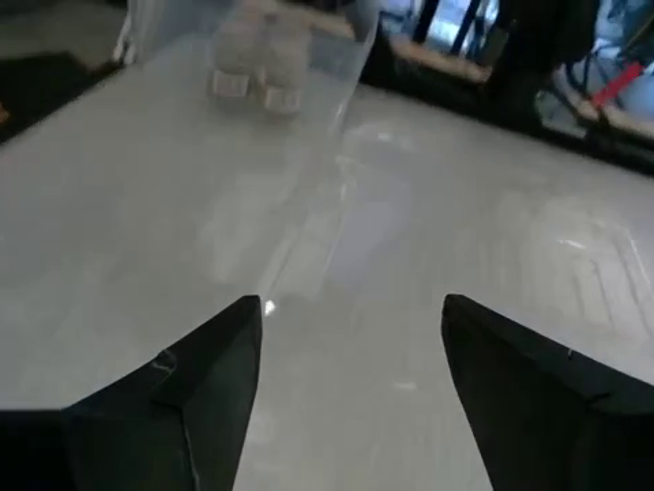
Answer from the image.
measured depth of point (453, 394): 0.23 meters
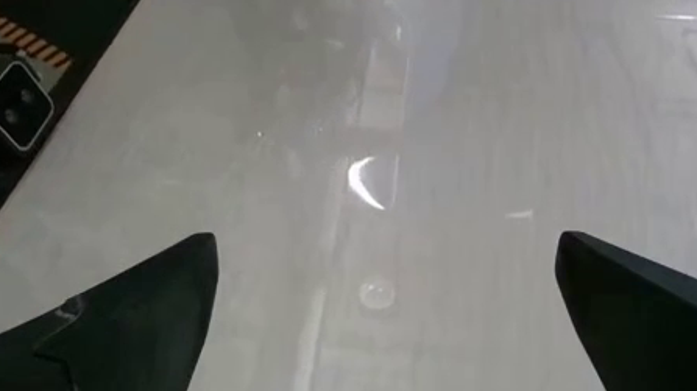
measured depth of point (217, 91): 0.35 meters
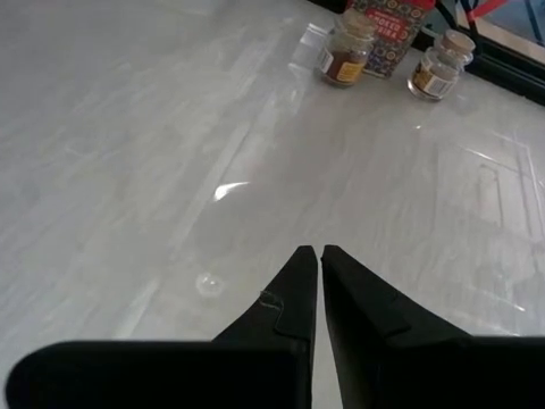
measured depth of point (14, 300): 0.17 meters
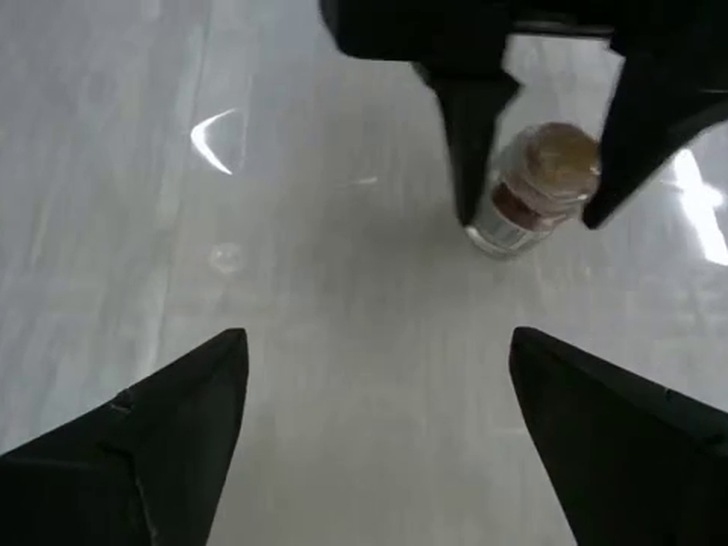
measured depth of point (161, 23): 0.25 meters
